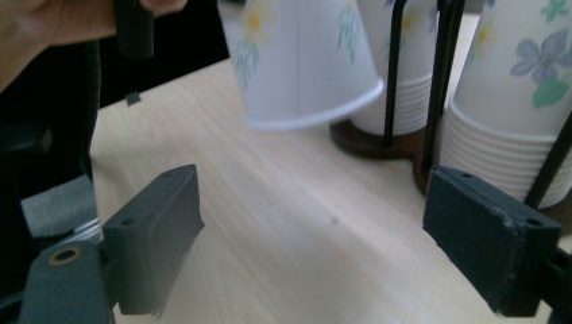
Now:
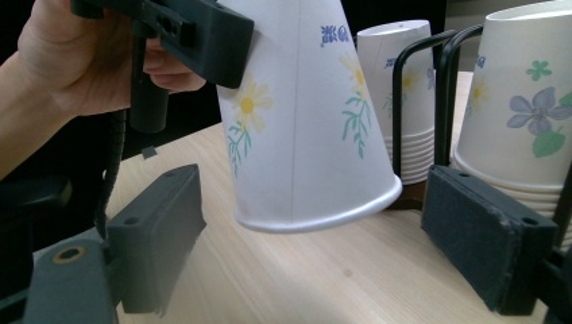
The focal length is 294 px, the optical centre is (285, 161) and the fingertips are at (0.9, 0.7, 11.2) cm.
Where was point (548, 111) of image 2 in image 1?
[556, 57]
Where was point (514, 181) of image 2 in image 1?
[509, 132]
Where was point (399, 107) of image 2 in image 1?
[397, 52]
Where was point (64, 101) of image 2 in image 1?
[33, 28]
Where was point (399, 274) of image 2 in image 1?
[385, 222]
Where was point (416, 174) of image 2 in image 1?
[409, 124]
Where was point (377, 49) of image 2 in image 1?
out of view
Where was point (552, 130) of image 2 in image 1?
[557, 78]
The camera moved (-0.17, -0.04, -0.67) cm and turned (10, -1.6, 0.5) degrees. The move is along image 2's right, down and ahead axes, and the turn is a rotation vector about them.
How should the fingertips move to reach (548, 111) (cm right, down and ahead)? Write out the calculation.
Match in image 1: (556, 57)
Lens distortion: small
Corrected for the turn = (556, 57) rotated by (-10, 1.6, -0.5) degrees = (558, 108)
Shift in x = 558 - 548 = 10 px
Pixels from centre = 558 - 285 = 273 px
Depth = (focal length * move right - pixels from centre * move ahead) / shift = (294 * (-0.17) - 273 * (-0.67)) / 10 = (-49.98 - (-182.91)) / 10 = 132.93 / 10 = 13.3 cm
Right of the camera = (x - centre x) * depth / focal length = (548 - 285) * 13.3 / 294 = 11.9 cm
Down from the camera = (y - centre y) * depth / focal length = (111 - 161) * 13.3 / 294 = -2.3 cm
Offset = (right, down, depth) - fingertips = (11.9, -2.3, 13.3) - (0.9, 0.7, 11.2) = (11.0, -3.0, 2.1) cm
If I closed now, would that point be between the fingertips? no
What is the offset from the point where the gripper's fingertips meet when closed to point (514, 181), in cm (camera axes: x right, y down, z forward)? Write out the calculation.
Match in image 1: (509, 132)
Lens distortion: small
Corrected for the turn = (509, 132) rotated by (-10, 1.6, -0.5) degrees = (522, 181)
Shift in x = 522 - 514 = 8 px, too small to triangulate
Depth by eye ~ 15.1 cm
Right of the camera = (x - centre x) * depth / focal length = (514 - 285) * 15.1 / 294 = 11.8 cm
Down from the camera = (y - centre y) * depth / focal length = (181 - 161) * 15.1 / 294 = 1.0 cm
Offset = (right, down, depth) - fingertips = (11.8, 1.0, 15.1) - (0.9, 0.7, 11.2) = (10.9, 0.3, 3.9) cm
If I closed now, would that point be between the fingertips? no
